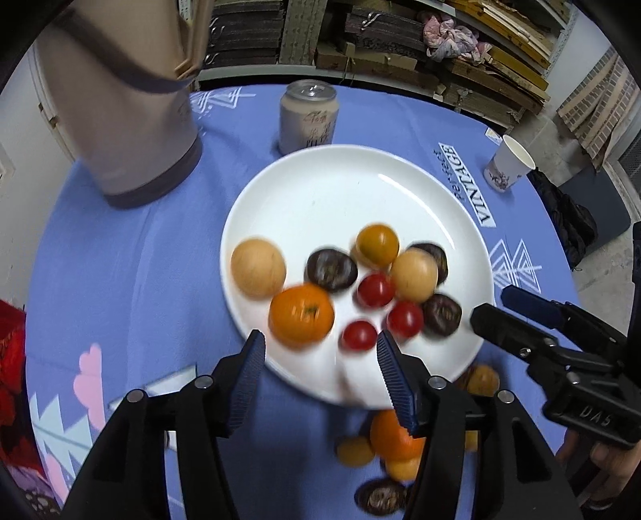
Query: Turn the image upside down: which of the yellow tomato at (377, 244) or the paper cup would now appear higher?
Result: the yellow tomato
Query: To push the paper cup toward the orange mandarin at (301, 314), should I put my hand on the left or right side of the paper cup, as seen from the camera?
Result: right
Query: If the yellow tomato at (377, 244) should be pushed away from the paper cup, do the fingers go on its right or left side in the camera image?
Result: right
Query: If the only one of the paper cup and the orange mandarin at (301, 314) left unmoved is the one nearest the lens, is the paper cup left unmoved?
Result: no
